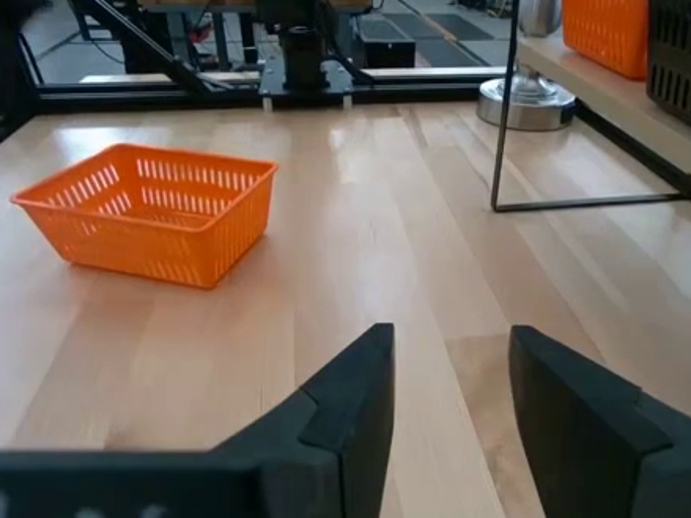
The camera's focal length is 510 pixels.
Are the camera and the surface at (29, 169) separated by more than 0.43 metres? Yes.
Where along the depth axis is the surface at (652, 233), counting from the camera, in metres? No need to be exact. 0.43 metres.
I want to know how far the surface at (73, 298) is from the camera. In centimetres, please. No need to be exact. 38 centimetres.
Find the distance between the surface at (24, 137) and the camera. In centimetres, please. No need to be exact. 65 centimetres.
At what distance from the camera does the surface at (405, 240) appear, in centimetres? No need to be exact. 43 centimetres.
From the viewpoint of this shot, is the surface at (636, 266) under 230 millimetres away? No.
